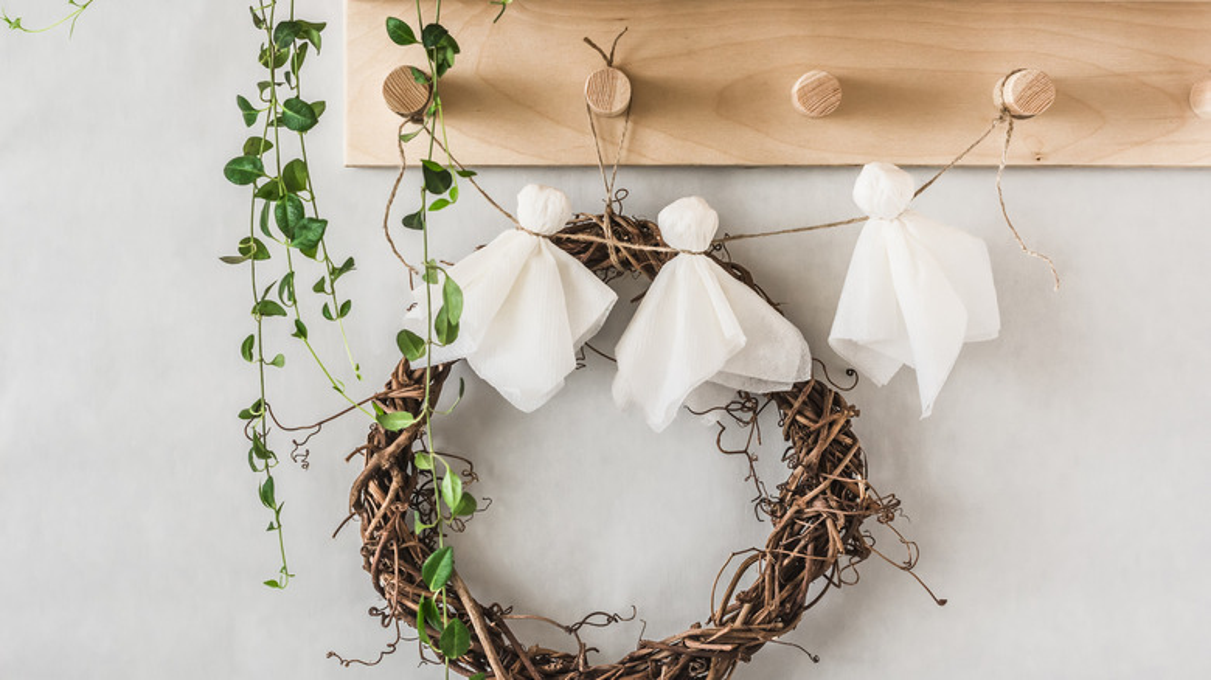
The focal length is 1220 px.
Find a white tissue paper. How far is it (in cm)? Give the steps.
Position in the image: (910, 287)
Edge pixels: (891, 166), (929, 412)
Span in pixels = sqrt((929 - 891)**2 + (412 - 166)**2) = 249 px
Real span ~ 16.0 cm
Depth = focal length * real span / span in pixels = 1220 * 16.0 / 249 = 78.4 cm
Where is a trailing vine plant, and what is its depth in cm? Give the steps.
Position in the image: (305, 238)
Edge pixels: (291, 0), (444, 657)
Span in pixels = sqrt((444 - 291)**2 + (657 - 0)**2) = 675 px
Real span ~ 39.7 cm
Depth = focal length * real span / span in pixels = 1220 * 39.7 / 675 = 71.8 cm
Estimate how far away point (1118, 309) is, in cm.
87.8
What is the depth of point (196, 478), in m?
0.851
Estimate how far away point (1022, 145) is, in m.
0.849
